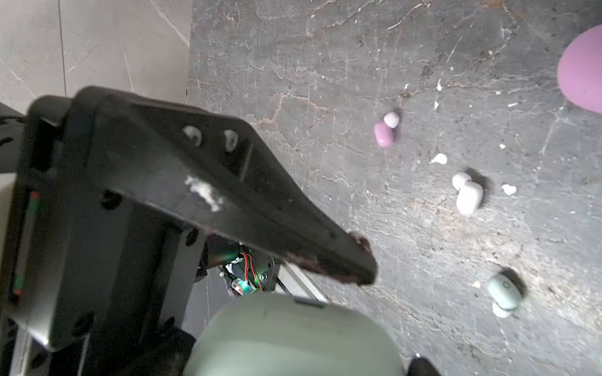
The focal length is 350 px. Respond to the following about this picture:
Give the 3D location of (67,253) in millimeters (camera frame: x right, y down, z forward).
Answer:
(-63, 16, 96)

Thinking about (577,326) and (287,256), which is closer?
(287,256)

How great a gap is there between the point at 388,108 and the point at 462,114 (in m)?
0.07

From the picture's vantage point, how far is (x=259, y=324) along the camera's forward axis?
0.09m

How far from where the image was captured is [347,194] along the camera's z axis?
1.162 ft

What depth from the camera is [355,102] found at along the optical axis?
32.9 centimetres

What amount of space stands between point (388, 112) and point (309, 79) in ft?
0.36

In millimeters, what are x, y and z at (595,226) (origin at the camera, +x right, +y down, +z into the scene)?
(170, 20, 206)

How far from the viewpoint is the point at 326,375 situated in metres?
0.08

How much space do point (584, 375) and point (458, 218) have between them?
0.368 ft

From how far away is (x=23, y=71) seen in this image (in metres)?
0.54

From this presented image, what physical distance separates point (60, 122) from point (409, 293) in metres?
0.29

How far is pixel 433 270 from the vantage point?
0.29 meters

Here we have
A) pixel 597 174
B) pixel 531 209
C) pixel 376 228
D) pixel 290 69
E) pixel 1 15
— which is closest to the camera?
pixel 597 174

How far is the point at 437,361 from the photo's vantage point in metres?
0.30

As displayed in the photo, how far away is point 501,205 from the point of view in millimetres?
244

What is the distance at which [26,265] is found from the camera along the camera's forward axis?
10.1 centimetres

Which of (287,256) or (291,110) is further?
(291,110)

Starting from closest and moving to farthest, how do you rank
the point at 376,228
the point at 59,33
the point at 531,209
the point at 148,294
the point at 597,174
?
the point at 148,294
the point at 597,174
the point at 531,209
the point at 376,228
the point at 59,33

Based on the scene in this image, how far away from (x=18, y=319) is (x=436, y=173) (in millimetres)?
260

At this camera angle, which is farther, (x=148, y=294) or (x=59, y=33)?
(x=59, y=33)

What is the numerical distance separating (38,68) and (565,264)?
704 mm

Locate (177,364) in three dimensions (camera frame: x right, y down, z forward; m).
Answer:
(-0.032, 0.042, 0.093)
